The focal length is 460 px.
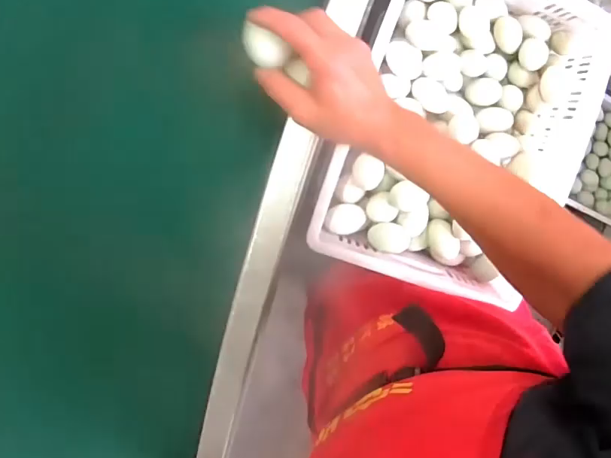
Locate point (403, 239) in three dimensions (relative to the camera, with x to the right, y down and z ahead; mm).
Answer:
(136, 14, 637)

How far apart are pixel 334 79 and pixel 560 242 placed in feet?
0.749

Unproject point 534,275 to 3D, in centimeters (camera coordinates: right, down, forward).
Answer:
(19.1, 3.7, 35.2)

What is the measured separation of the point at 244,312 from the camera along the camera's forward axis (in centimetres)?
52.6

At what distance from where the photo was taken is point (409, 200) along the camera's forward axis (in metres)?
0.622

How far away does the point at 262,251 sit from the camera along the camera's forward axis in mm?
506

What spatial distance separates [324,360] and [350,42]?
420mm

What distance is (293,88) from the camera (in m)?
0.388

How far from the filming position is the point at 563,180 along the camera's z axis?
0.565 meters

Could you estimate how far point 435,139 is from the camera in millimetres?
367

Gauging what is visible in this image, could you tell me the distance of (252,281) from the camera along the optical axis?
1.694ft

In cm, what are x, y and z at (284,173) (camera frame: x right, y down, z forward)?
(-2.3, -5.8, 48.4)

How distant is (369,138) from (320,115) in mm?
46

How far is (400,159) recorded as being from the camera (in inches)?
15.04

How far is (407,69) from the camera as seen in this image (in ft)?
2.059
